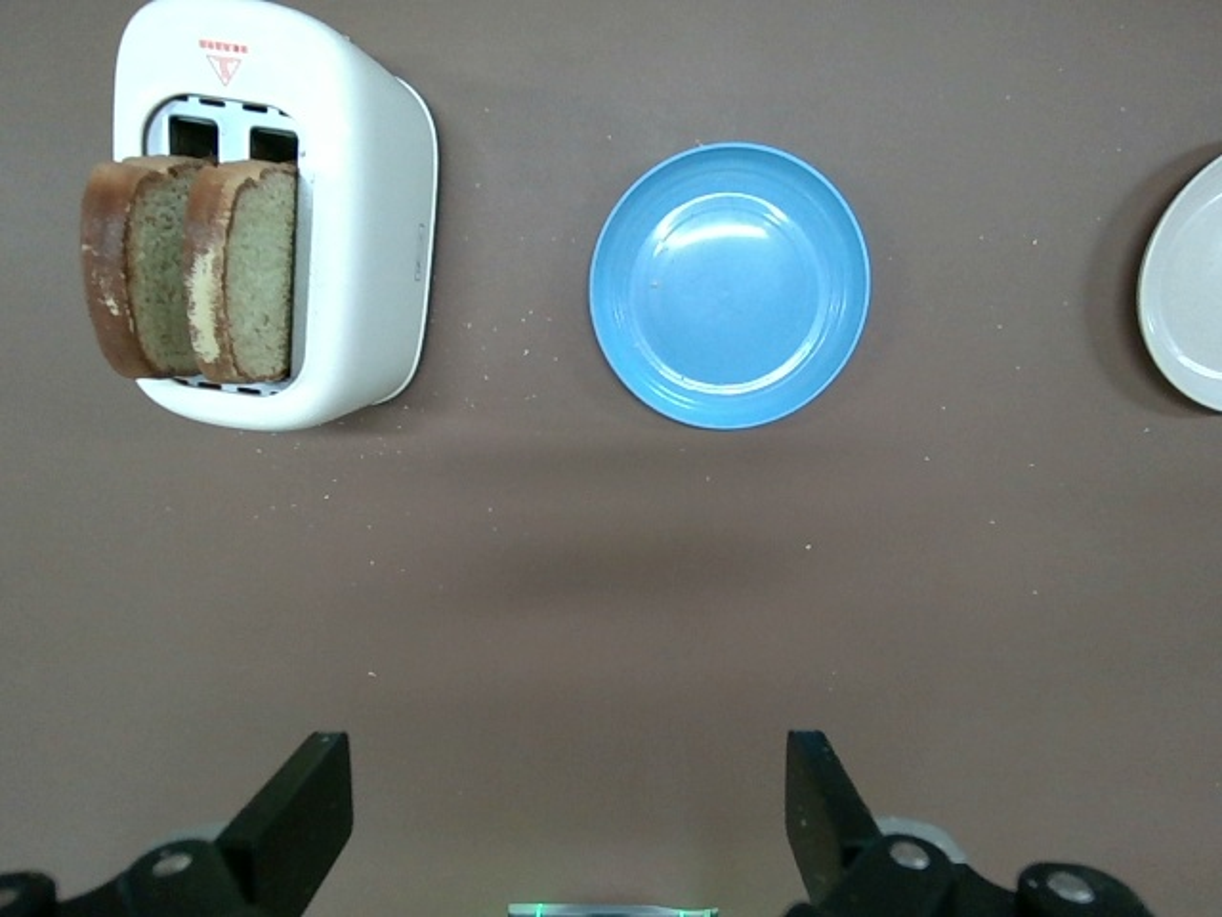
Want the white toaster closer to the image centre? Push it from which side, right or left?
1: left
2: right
1
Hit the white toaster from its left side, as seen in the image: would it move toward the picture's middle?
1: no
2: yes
2
